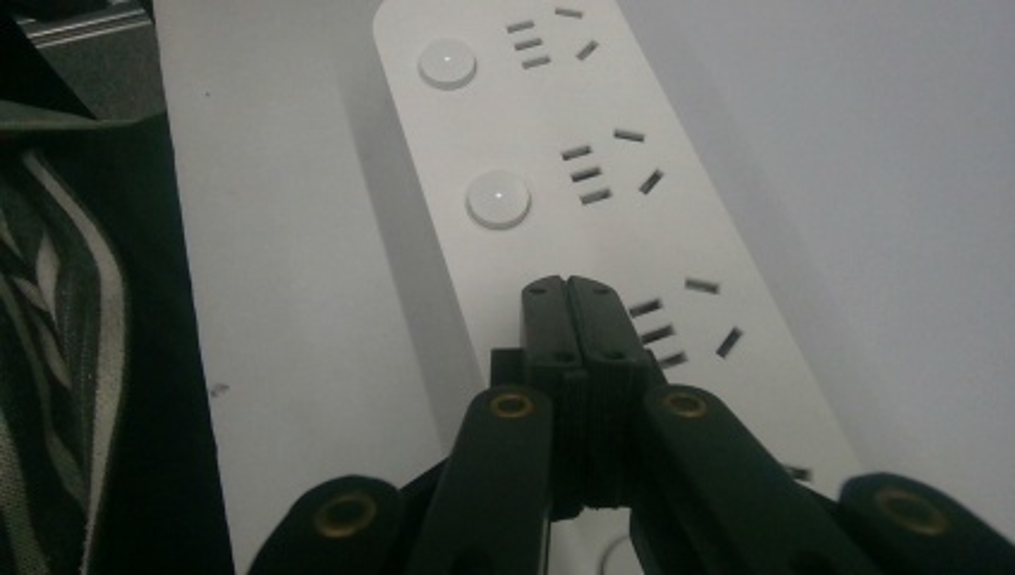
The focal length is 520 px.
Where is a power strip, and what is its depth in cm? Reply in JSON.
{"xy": [563, 180], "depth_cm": 12.7}
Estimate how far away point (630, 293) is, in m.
0.12
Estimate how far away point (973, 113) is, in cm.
17.3
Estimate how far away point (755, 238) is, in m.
0.16
